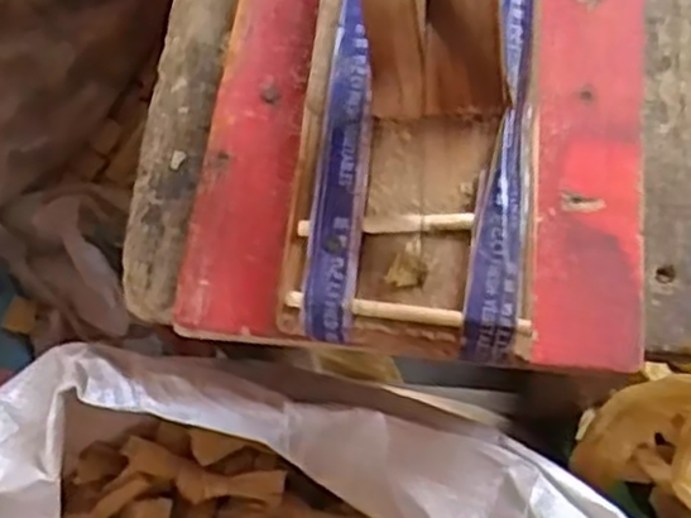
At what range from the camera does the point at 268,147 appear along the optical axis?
34.0 cm

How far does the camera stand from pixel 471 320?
0.288 meters

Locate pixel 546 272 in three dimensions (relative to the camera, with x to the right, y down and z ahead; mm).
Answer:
(73, 5, 314)

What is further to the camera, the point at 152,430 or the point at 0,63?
the point at 0,63

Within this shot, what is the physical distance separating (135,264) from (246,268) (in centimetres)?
4.6

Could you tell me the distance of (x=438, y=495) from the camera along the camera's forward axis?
39.7 centimetres

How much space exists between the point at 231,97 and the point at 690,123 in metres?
0.184

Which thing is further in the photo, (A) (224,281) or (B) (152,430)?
(B) (152,430)

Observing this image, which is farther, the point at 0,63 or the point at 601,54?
the point at 0,63

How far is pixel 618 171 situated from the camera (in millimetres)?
325

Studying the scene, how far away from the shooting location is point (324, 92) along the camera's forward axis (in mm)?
323

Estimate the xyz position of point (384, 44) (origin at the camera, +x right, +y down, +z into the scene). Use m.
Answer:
(0.013, -0.071, 0.284)

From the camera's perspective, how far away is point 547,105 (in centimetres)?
33.3

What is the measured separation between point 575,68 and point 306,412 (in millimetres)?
182

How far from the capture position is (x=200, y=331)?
12.57 inches

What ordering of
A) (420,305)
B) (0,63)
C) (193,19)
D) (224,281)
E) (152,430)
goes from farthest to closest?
(0,63), (152,430), (193,19), (224,281), (420,305)

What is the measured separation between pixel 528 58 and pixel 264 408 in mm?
182

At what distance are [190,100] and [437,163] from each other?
0.113 m

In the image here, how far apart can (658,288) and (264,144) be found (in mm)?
160

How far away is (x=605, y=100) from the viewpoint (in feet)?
1.094

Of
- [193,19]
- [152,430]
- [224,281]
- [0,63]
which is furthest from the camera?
[0,63]

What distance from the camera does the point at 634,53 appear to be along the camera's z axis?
1.117 ft

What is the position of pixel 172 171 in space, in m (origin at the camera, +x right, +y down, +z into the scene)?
(-0.069, -0.035, 0.352)
